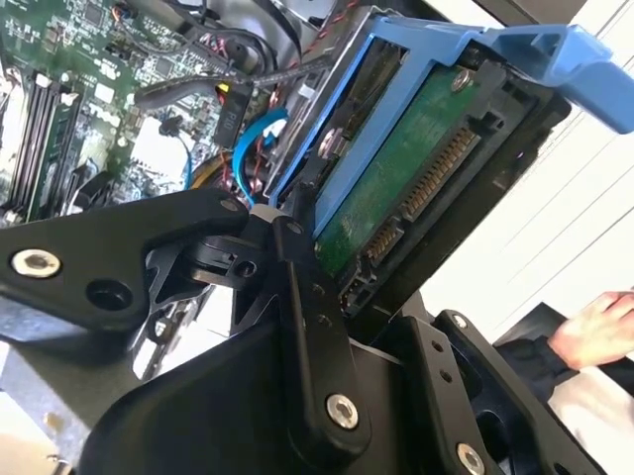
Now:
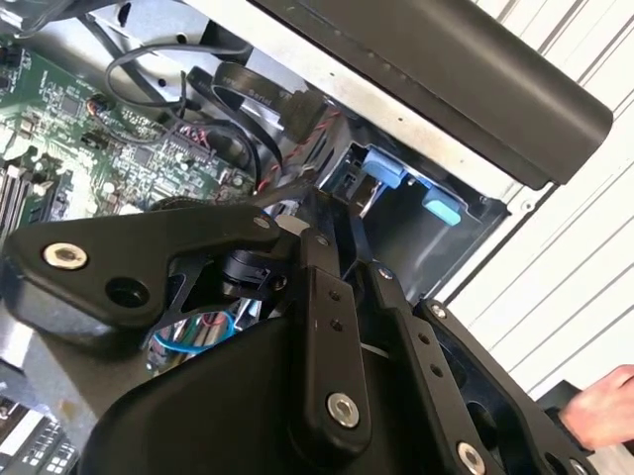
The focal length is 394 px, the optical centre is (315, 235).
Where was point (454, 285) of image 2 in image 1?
hidden
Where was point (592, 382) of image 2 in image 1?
[579, 310]
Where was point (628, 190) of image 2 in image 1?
hidden
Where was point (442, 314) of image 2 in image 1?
on the gripper
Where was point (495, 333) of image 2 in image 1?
[492, 248]
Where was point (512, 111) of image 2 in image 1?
out of view
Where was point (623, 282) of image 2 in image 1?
[611, 196]
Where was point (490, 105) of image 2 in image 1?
out of view
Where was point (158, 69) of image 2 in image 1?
out of view
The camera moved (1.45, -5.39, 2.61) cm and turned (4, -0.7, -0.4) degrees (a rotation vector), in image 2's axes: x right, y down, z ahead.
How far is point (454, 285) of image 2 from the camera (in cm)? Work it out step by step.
Same point in image 1: hidden, so can't triangulate
Depth by eye ≈ 17.3 cm
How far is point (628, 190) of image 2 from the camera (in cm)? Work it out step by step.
Same point in image 1: hidden, so can't triangulate
Depth by eye ≈ 31.7 cm
